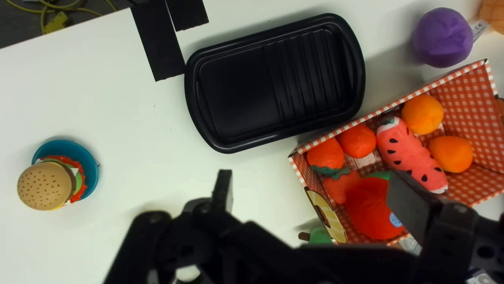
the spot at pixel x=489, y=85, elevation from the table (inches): 3.8
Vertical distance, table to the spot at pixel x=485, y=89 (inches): 3.6
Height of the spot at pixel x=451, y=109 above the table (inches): 1.5
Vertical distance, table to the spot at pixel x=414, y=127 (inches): 1.8
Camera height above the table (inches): 17.6
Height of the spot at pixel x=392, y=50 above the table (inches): 0.0
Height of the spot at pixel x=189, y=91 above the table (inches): 1.1
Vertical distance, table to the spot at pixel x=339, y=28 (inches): 0.9
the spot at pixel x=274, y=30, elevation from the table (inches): 0.7
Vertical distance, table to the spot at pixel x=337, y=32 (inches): 0.6
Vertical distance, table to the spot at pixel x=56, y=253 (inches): 0.0
